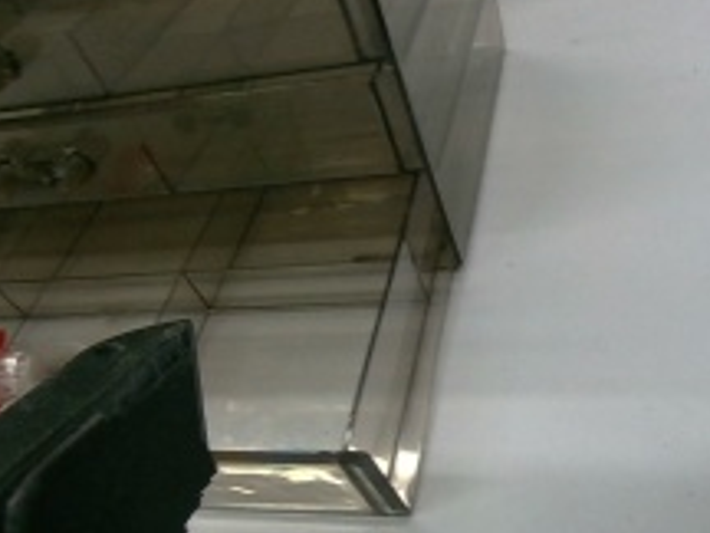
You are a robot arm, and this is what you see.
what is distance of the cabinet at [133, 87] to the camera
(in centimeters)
19.9 cm

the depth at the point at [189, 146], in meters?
0.208 m

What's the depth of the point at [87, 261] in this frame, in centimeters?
28.2 cm

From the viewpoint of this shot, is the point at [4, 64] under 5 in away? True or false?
False

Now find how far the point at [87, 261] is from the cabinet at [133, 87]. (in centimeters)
10.2 cm

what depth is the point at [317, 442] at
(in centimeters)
18.8 cm

